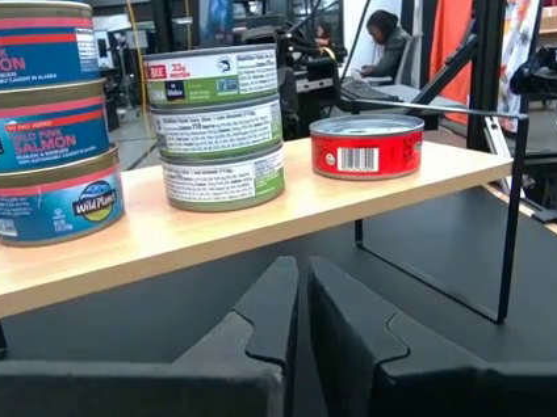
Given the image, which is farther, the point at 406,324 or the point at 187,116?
the point at 187,116

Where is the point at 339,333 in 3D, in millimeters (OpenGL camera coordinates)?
(11, -23, -77)

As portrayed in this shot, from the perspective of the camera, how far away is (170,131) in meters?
0.259

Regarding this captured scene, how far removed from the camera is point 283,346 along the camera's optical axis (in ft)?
0.206

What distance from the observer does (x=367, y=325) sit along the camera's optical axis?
70 millimetres

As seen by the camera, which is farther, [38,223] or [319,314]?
[38,223]

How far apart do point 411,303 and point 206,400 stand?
1.381 ft

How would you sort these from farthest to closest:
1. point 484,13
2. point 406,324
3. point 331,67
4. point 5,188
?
point 484,13 > point 331,67 > point 5,188 > point 406,324

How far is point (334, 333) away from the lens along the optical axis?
0.080 metres

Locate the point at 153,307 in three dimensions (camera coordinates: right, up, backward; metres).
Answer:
(-0.132, -0.104, -0.439)

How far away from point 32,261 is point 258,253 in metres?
0.341

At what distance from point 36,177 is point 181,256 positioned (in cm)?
9.0

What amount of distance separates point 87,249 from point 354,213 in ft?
0.529

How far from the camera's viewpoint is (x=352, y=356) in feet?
0.231

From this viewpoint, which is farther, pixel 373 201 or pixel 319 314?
pixel 373 201

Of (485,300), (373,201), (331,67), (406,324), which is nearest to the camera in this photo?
(406,324)

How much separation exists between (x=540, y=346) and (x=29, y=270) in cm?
38.2

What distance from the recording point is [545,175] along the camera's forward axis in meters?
0.823

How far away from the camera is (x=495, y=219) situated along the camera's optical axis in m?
0.600

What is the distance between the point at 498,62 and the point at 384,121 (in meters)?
0.519

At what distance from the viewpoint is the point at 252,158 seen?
0.265m

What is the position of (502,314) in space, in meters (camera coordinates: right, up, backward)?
(0.200, -0.095, -0.388)

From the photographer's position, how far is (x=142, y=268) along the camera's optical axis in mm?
218
